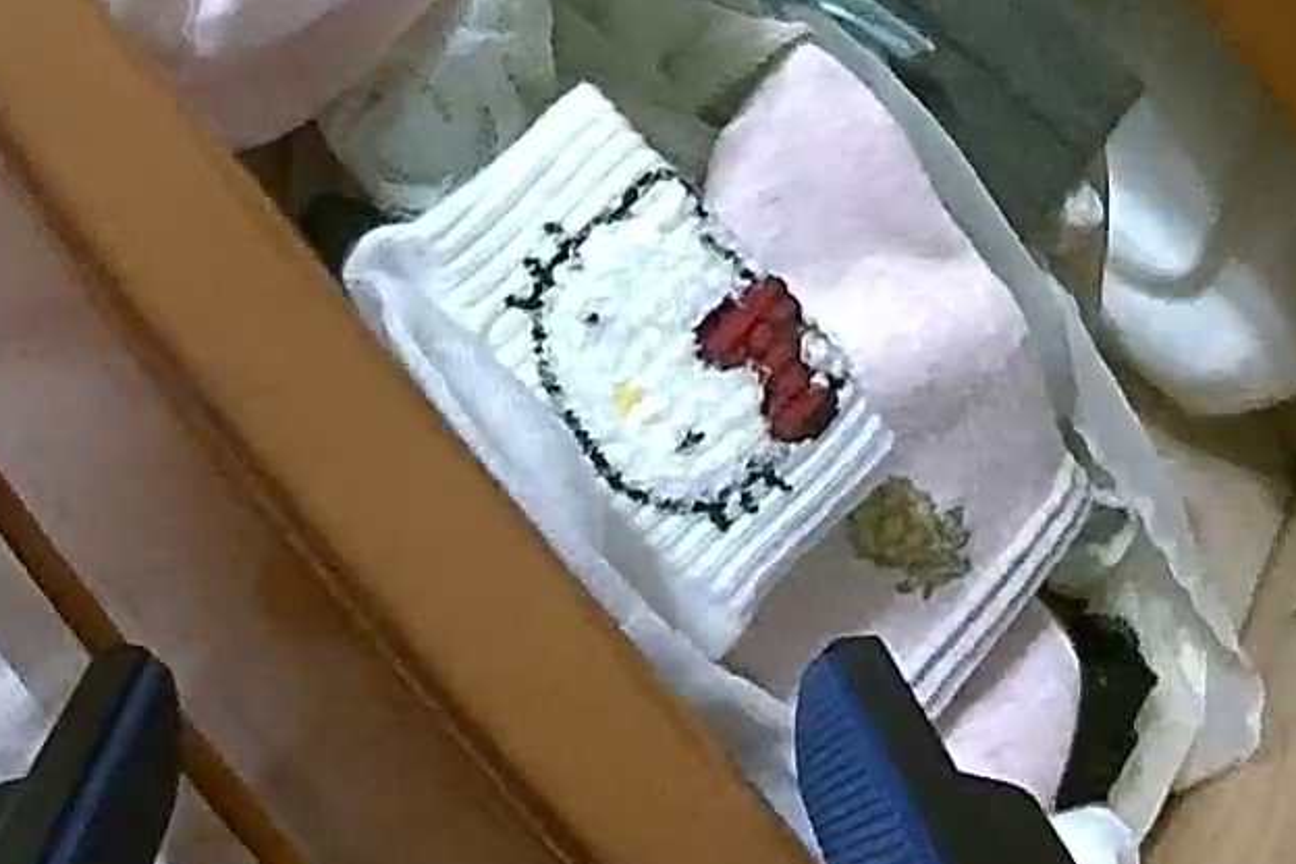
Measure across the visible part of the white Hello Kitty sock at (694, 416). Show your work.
Physical size ~ 6.7 cm
Endpoints: (467, 183), (818, 543)
Size in the image = sqrt((818 - 467)**2 + (543 - 183)**2) = 503 px
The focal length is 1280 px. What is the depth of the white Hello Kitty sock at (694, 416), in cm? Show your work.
Depth = focal length * physical size / size in the image = 1280 * 6.7 / 503 = 17.0 cm
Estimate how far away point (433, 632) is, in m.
0.10
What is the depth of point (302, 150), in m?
0.18
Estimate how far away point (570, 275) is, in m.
0.16
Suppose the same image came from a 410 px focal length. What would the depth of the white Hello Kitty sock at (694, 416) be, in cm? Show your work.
Depth = focal length * physical size / size in the image = 410 * 6.7 / 503 = 5.5 cm
